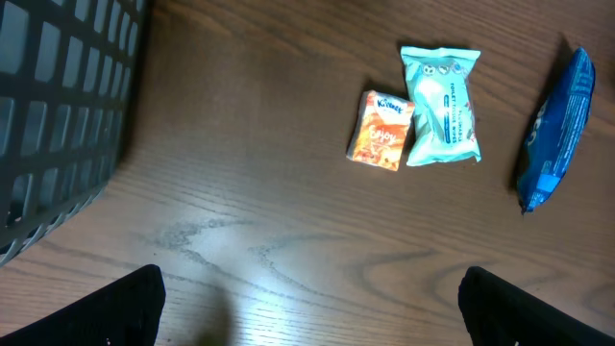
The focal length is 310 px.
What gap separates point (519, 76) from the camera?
36.3 cm

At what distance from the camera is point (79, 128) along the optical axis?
0.615ft

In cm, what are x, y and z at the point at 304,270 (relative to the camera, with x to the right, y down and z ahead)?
(-0.7, 10.9, 35.1)

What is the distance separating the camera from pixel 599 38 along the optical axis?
37.3 centimetres

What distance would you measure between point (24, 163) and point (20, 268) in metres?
0.243

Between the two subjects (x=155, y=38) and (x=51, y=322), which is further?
(x=155, y=38)

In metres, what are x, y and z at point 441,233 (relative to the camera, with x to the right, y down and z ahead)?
(0.157, 0.071, 0.372)

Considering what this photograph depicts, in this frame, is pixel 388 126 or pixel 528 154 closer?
pixel 388 126

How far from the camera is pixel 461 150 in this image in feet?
1.044

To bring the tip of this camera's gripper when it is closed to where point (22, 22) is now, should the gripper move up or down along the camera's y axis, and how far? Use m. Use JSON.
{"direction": "up", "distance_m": 0.093}

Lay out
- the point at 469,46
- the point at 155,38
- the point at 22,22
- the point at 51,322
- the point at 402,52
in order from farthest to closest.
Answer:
the point at 469,46 → the point at 402,52 → the point at 155,38 → the point at 22,22 → the point at 51,322

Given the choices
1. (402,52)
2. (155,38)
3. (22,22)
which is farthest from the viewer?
(402,52)

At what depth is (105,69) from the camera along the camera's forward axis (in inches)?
8.09

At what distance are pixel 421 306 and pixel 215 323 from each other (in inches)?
9.59

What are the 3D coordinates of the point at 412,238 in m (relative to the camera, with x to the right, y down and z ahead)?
(0.121, 0.077, 0.367)

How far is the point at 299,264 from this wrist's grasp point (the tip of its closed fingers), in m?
0.263

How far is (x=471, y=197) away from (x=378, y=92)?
179 millimetres

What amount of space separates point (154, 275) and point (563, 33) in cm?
48.3

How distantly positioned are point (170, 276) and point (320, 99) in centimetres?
24.5

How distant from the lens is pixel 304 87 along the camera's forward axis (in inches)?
12.79

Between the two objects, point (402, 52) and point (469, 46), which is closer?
point (402, 52)

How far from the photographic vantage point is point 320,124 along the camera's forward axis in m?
0.333

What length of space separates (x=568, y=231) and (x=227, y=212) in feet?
1.416

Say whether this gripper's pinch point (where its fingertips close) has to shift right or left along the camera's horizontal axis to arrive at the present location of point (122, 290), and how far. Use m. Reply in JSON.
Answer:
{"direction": "left", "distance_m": 0.047}

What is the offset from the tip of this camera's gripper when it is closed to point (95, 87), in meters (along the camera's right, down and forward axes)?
(-0.136, -0.088, 0.102)

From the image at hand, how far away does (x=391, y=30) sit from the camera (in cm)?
33.2

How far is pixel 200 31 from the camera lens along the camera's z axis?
0.302m
